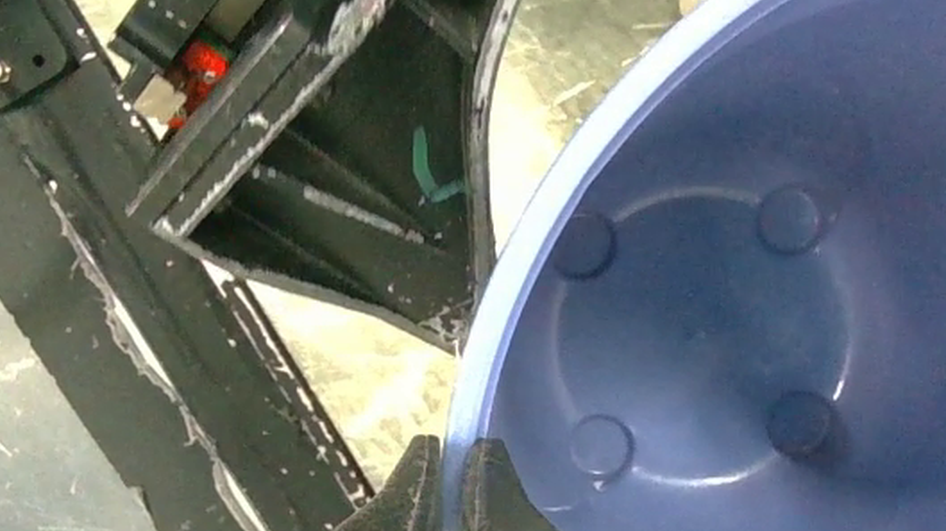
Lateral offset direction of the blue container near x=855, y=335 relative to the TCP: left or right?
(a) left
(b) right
b
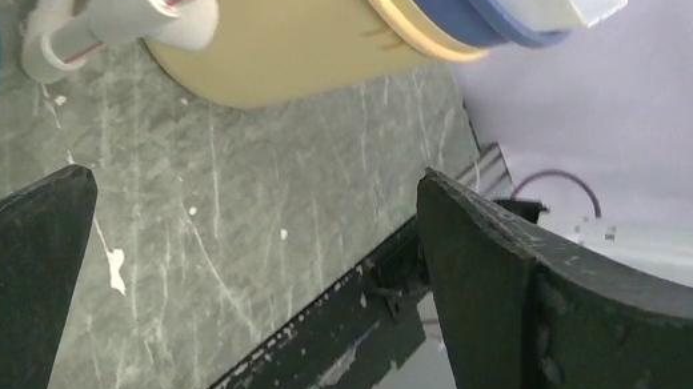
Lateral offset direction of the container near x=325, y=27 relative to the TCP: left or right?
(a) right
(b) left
a
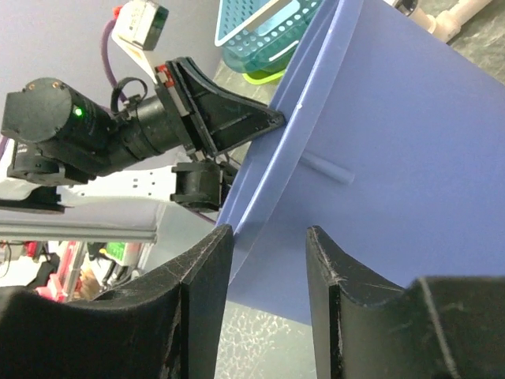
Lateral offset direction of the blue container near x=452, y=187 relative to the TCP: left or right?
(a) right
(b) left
a
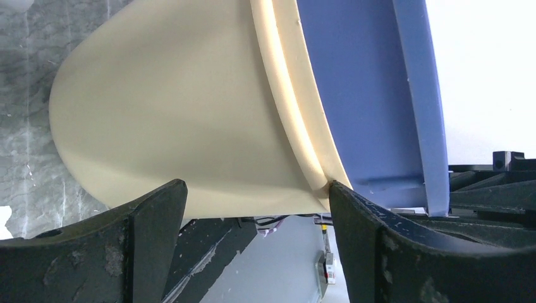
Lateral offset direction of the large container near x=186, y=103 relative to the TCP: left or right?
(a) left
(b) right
a
